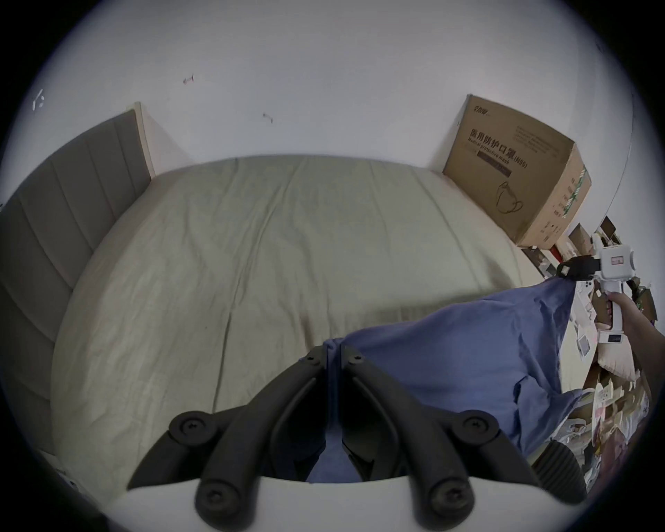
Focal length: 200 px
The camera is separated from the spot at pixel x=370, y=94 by 0.608 m.
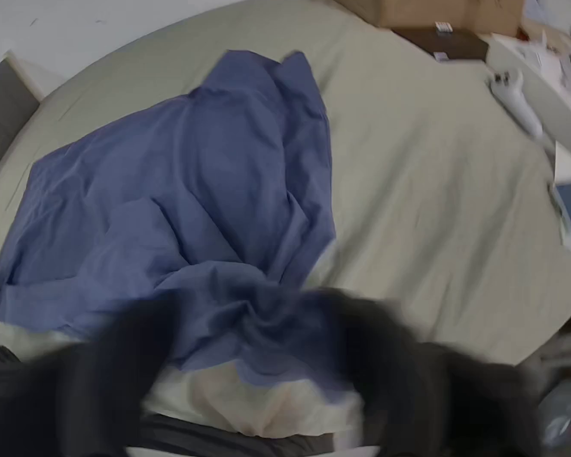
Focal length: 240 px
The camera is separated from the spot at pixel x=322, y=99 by 0.288 m.
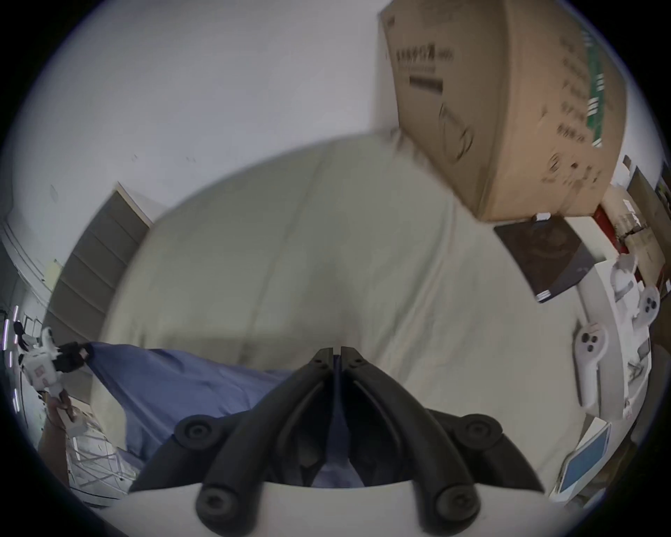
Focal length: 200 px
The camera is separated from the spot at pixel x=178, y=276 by 0.443 m.
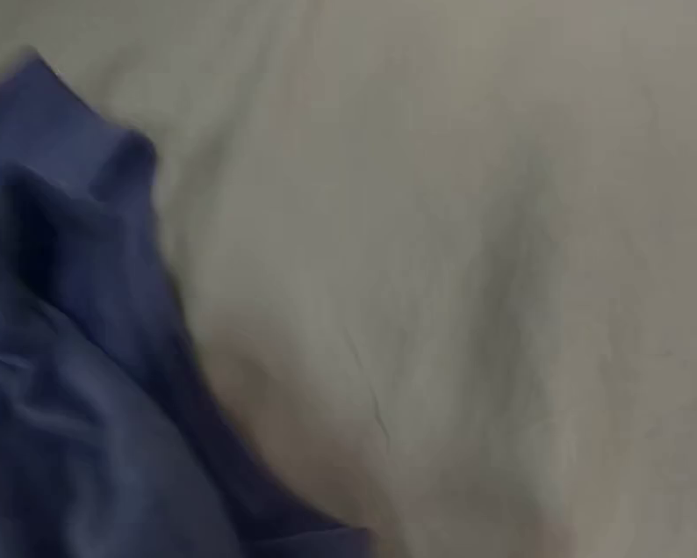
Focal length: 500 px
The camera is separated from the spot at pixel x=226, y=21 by 0.255 m.
